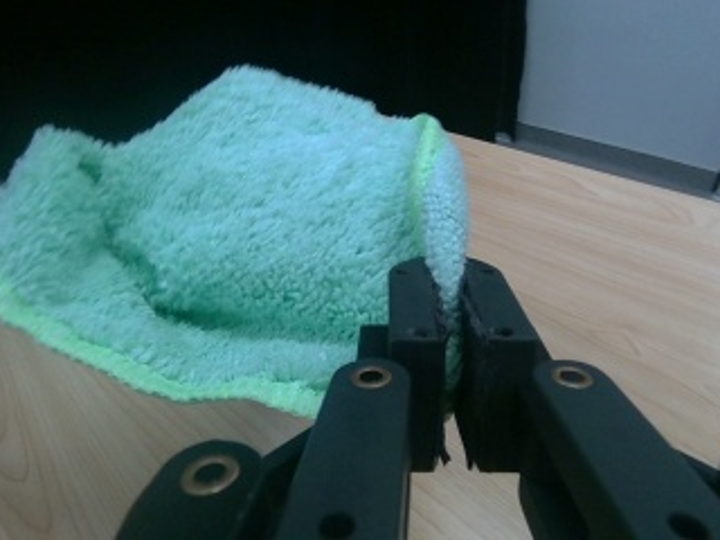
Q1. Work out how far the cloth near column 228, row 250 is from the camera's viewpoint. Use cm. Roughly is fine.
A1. ~14 cm.

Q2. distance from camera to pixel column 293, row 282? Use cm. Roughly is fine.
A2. ~13 cm.

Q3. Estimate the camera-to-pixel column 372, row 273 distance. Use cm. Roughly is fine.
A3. ~12 cm.

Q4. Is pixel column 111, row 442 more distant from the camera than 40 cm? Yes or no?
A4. No.

